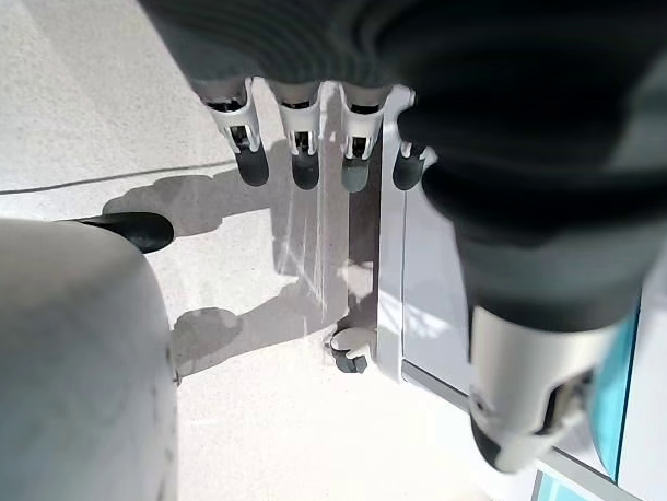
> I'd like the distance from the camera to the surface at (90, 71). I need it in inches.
Approx. 21.9 inches.
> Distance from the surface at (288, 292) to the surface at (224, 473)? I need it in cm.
Approx. 40.8 centimeters.
